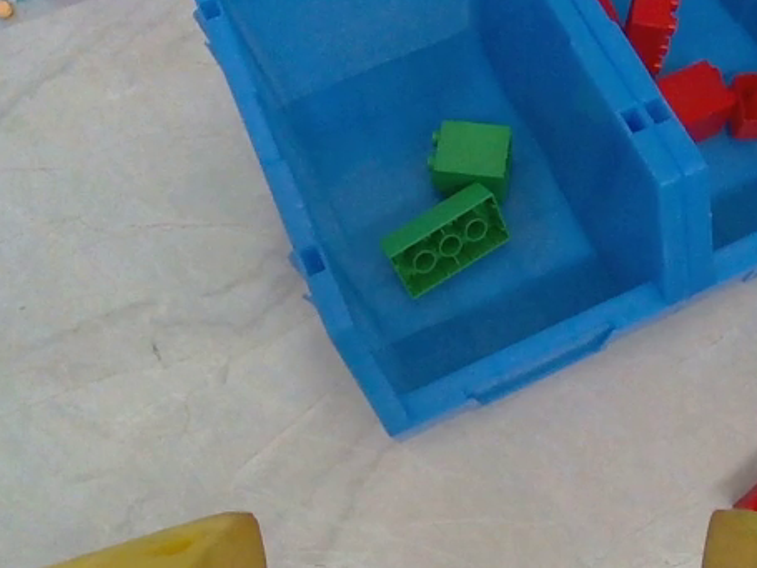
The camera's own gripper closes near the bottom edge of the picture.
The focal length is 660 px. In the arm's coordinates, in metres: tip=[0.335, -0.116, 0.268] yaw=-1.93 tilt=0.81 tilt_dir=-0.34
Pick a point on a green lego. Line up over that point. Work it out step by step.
Green lego: pixel (473, 152)
Where the gripper would land: (492, 543)
Error right in the image ≈ -0.007 m
Error up in the image ≈ 0.197 m
Image right, in the arm's axes = (cos(yaw), sin(yaw)) = (cos(-1.93), sin(-1.93)) = (-0.352, -0.936)
Image up, in the arm's axes = (-sin(yaw), cos(yaw)) = (0.936, -0.352)
Move = error right × image right + error up × image up = -0.007 × (-0.352, -0.936) + 0.197 × (0.936, -0.352) = (0.187, -0.063) m
Goal = tip + move = (0.335, -0.116) + (0.187, -0.063) = (0.522, -0.179) m
Distance to move = √(0.187² + (-0.063)²) = 0.197 m
Lined up before moving (within 0.02 m)? 0.197 ≥ 0.02, so no
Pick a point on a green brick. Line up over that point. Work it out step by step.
Green brick: pixel (461, 230)
Where the gripper would land: (492, 543)
Error right in the image ≈ -0.013 m
Error up in the image ≈ 0.155 m
Image right, in the arm's axes = (cos(yaw), sin(yaw)) = (cos(-1.93), sin(-1.93)) = (-0.352, -0.936)
Image up, in the arm's axes = (-sin(yaw), cos(yaw)) = (0.936, -0.352)
Move = error right × image right + error up × image up = -0.013 × (-0.352, -0.936) + 0.155 × (0.936, -0.352) = (0.150, -0.042) m
Goal = tip + move = (0.335, -0.116) + (0.150, -0.042) = (0.485, -0.158) m
Distance to move = √(0.150² + (-0.042)²) = 0.156 m
Lined up before moving (within 0.02 m)? 0.156 ≥ 0.02, so no
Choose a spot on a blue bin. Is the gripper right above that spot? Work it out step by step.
Blue bin: pixel (365, 22)
Where the gripper would land: (492, 543)
Error right in the image ≈ -0.067 m
Error up in the image ≈ 0.279 m
Image right, in the arm's axes = (cos(yaw), sin(yaw)) = (cos(-1.93), sin(-1.93)) = (-0.352, -0.936)
Image up, in the arm's axes = (-sin(yaw), cos(yaw)) = (0.936, -0.352)
Move = error right × image right + error up × image up = -0.067 × (-0.352, -0.936) + 0.279 × (0.936, -0.352) = (0.285, -0.035) m
Goal = tip + move = (0.335, -0.116) + (0.285, -0.035) = (0.620, -0.151) m
Distance to move = √(0.285² + (-0.035)²) = 0.287 m
Lined up (within 0.02 m)? 0.287 ≥ 0.02, so no
